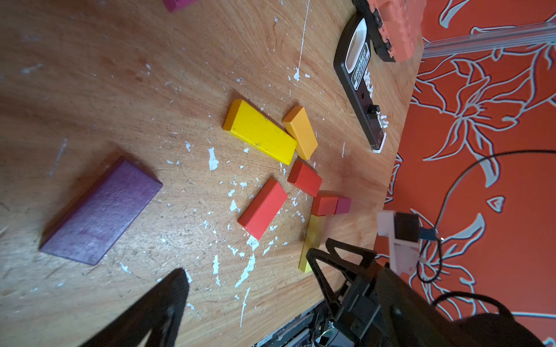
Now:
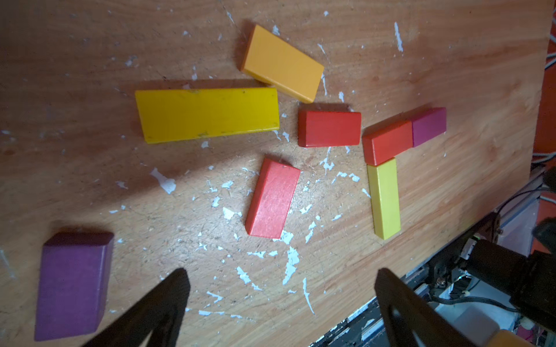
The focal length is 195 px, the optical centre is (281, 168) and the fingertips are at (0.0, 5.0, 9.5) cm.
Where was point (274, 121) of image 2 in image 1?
[288, 159]
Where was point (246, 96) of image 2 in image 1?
[284, 137]
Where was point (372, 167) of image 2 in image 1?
[314, 216]
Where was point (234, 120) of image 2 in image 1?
[273, 146]
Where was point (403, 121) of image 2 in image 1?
[335, 195]
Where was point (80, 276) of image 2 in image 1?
[129, 200]
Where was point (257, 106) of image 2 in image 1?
[286, 146]
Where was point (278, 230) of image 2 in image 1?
[259, 233]
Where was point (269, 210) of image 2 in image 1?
[260, 216]
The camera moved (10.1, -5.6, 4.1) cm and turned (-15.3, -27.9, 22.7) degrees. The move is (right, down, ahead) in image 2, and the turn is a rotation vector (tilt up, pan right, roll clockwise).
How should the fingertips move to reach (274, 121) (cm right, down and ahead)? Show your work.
Same point in image 1: (288, 159)
Lens distortion: small
Without the rotation = (288, 159) rotated by (15.3, 27.9, -22.7) degrees = (377, 76)
Shift in x = 377 - 274 = 103 px
Pixels from centre = 377 - 281 = 96 px
Depth = (focal length * move right - pixels from centre * move ahead) / shift = (195 * 10.1 - 96 * 4.1) / 103 = (1969.5 - 393.6) / 103 = 1575.9 / 103 = 15.3 cm
Right of the camera: about -0.5 cm
Down from the camera: about -3.4 cm
Offset = (right, down, depth) - fingertips = (-0.5, -3.4, 15.3) - (0.0, 5.0, 9.5) = (-0.5, -8.4, 5.8) cm
Would closing now pinch that exact spot? no
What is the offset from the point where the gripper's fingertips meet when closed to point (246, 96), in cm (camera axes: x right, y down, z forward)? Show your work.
Same point in image 1: (284, 137)
Lens distortion: small
Without the rotation = (284, 137) rotated by (15.3, 27.9, -22.7) degrees = (363, 52)
Shift in x = 363 - 246 = 117 px
Pixels from centre = 363 - 281 = 82 px
Depth = (focal length * move right - pixels from centre * move ahead) / shift = (195 * 10.1 - 82 * 4.1) / 117 = (1969.5 - 336.2) / 117 = 1633.3 / 117 = 14.0 cm
Right of the camera: about -2.5 cm
Down from the camera: about -4.8 cm
Offset = (right, down, depth) - fingertips = (-2.5, -4.8, 14.0) - (0.0, 5.0, 9.5) = (-2.5, -9.8, 4.5) cm
Would closing now pinch that exact spot? no
